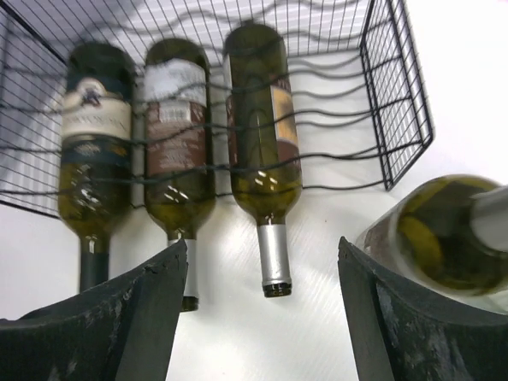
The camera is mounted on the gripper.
L/R of the wine rack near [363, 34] w.r.t. gripper: right
the dark green wine bottle near [180, 201] left-right offset relative to the gripper: left 9 centimetres
